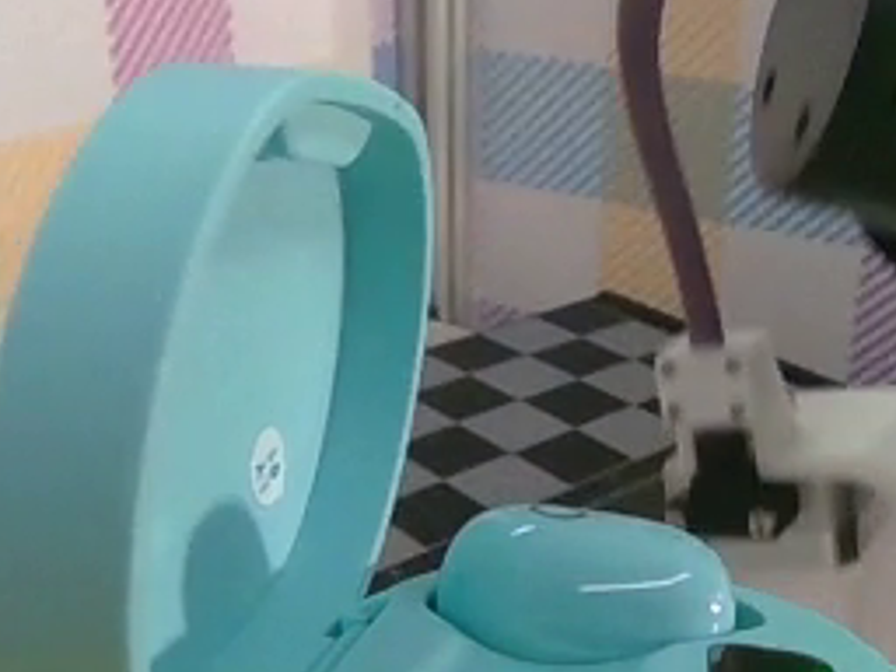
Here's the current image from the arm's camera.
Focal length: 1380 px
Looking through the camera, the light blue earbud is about 3 inches away.
